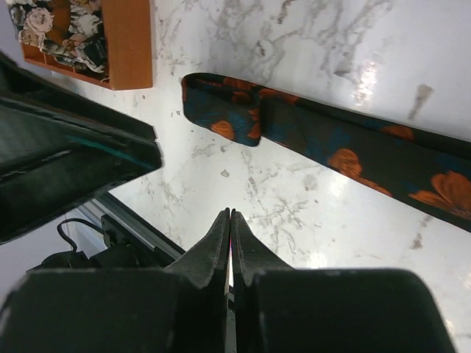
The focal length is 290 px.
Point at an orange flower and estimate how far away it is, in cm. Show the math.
Location: (452, 187)
Opposite edges: (439, 207), (453, 172)
Apparent span = √((453 − 439)² + (207 − 172)²) = 38 px
Real span ≈ 2.1 cm
Distance = focal length × real span / apparent span = 290 × 2.1 / 38 = 16.0 cm
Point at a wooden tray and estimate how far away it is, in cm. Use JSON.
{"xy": [126, 18], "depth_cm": 27.8}
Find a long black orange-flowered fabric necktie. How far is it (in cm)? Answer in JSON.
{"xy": [419, 167], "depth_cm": 16.3}
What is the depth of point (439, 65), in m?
0.157
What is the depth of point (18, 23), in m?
0.256
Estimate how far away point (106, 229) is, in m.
0.521
